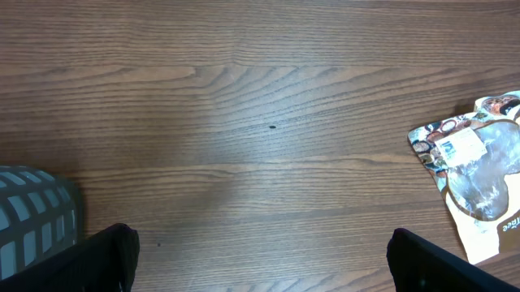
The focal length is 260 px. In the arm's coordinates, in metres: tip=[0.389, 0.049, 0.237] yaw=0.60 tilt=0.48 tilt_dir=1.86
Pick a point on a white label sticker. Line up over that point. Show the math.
White label sticker: at (461, 146)
Where the gripper would land: (230, 172)
Gap right in the picture: about 0.305 m
Gap up in the picture: about 0.035 m
Picture right, in the arm's axes = (cos(yaw), sin(yaw)) = (cos(0.60), sin(0.60)) = (0.825, 0.565)
Picture up, in the arm's axes = (-sin(yaw), cos(yaw)) = (-0.565, 0.825)
Move = gap right * picture right + gap up * picture up = 0.305 * (0.825, 0.565) + 0.035 * (-0.565, 0.825) = (0.232, 0.201) m
Goal = tip + move = (0.389, 0.049) + (0.232, 0.201) = (0.621, 0.250) m
Distance to move = sqrt(0.232^2 + 0.201^2) = 0.307 m
Lined up before moving (within 0.02 m)? 0.307 >= 0.02, so no
